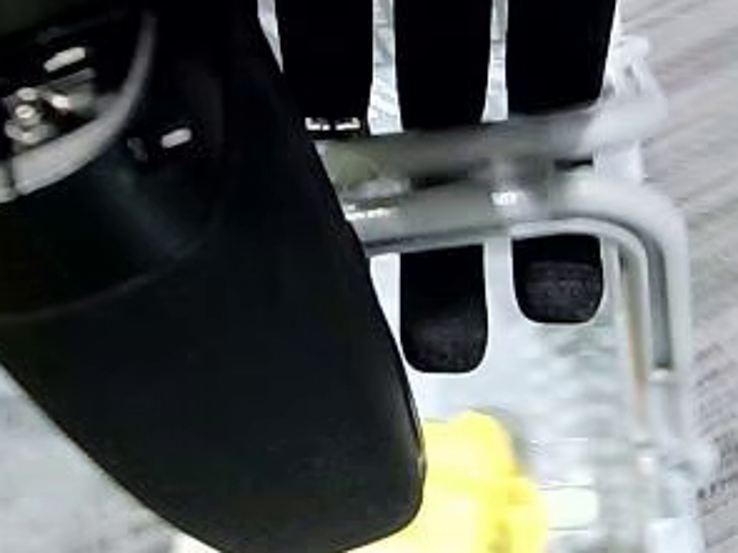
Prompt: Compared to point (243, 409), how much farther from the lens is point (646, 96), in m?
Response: 0.029 m

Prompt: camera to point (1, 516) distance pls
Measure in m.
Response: 0.309 m

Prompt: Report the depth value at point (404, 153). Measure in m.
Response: 0.099 m

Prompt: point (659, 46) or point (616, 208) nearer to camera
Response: point (616, 208)

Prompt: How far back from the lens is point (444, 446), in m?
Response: 0.402 m

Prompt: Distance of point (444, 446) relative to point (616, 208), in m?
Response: 0.315 m

